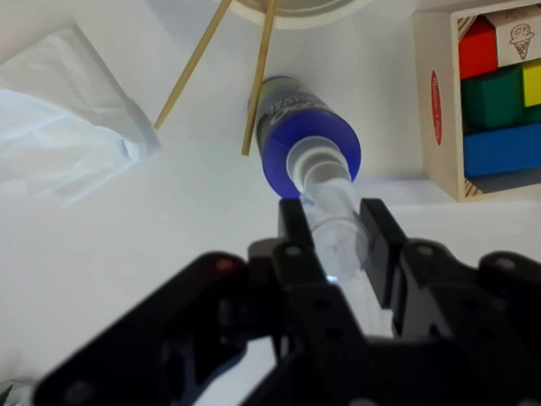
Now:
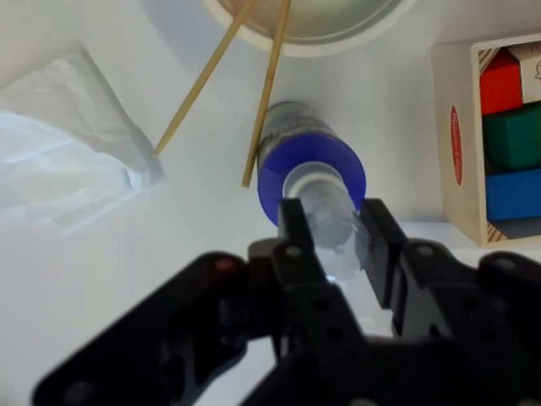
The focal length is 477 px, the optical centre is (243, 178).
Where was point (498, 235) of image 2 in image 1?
[474, 190]
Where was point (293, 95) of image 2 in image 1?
[284, 70]
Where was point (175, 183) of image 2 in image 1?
[171, 153]
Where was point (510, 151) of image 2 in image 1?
[486, 112]
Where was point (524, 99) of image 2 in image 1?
[499, 63]
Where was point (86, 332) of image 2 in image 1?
[91, 297]
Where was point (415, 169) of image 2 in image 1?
[398, 132]
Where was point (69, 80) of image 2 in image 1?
[64, 56]
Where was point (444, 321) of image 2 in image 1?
on the gripper
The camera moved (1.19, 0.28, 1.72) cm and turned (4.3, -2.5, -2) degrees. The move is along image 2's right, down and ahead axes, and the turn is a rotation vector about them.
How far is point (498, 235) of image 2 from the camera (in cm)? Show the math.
In image 1: (474, 190)
Lens distortion: small
Corrected for the turn = (474, 190) rotated by (-4.3, 2.5, 2) degrees = (500, 235)
Shift in x = 500 - 498 = 2 px, too small to triangulate
Estimated depth: about 31.3 cm
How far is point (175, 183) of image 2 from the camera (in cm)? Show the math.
In image 1: (171, 153)
Lens distortion: small
Corrected for the turn = (171, 153) rotated by (-4.3, 2.5, 2) degrees = (193, 187)
Shift in x = 193 - 175 = 18 px
Pixels from centre = 193 - 243 = -50 px
Depth = (focal length * move right - pixels from centre * move ahead) / shift = (477 * 1.19 - (-50) * 1.72) / 18 = (567.63 - (-86)) / 18 = 653.63 / 18 = 36.3 cm
